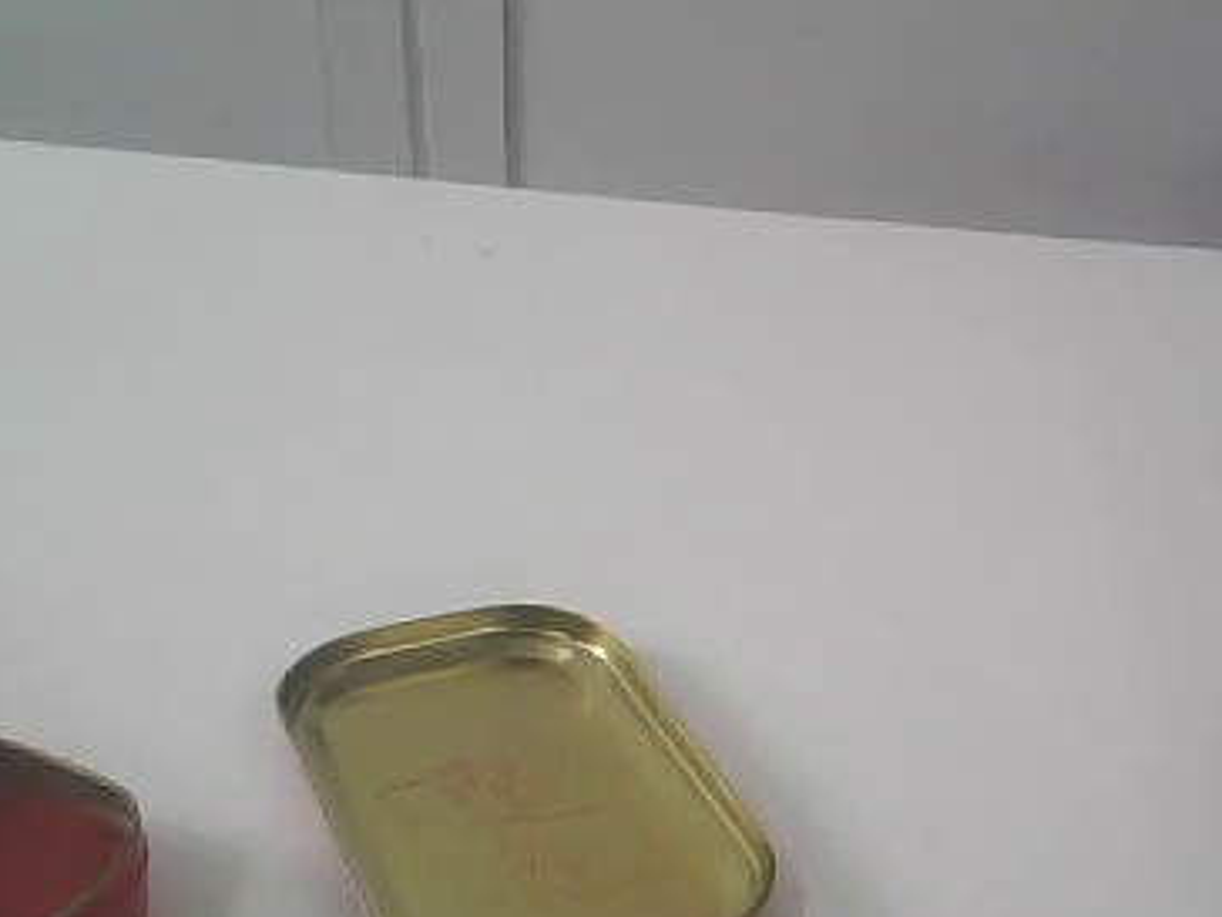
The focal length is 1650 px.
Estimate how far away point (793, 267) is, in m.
0.688
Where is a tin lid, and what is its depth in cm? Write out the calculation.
Position in the image: (545, 844)
Edge pixels: (349, 868), (681, 732)
Size in pixels = √((681 - 349)² + (868 - 732)²) = 359 px
Actual size ≈ 8.9 cm
Distance = focal length × actual size / size in pixels = 1650 × 8.9 / 359 = 40.9 cm
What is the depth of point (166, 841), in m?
0.386
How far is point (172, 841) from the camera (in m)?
0.386
